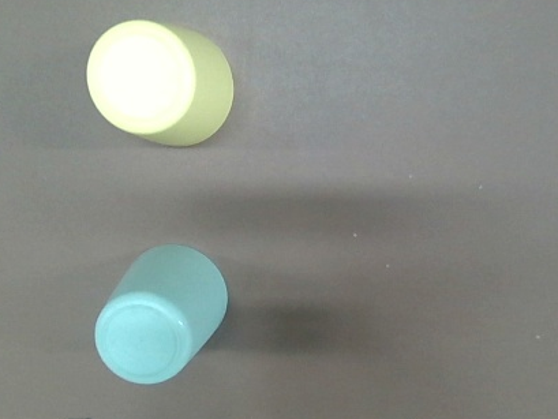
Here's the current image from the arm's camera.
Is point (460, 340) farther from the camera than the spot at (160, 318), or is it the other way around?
point (460, 340)

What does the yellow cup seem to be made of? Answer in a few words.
Plastic, by the look

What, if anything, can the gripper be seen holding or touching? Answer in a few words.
Nothing visible

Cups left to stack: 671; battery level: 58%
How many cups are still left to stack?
There are 671 cups left to stack.

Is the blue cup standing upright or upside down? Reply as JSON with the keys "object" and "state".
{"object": "blue cup", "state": "upside down"}

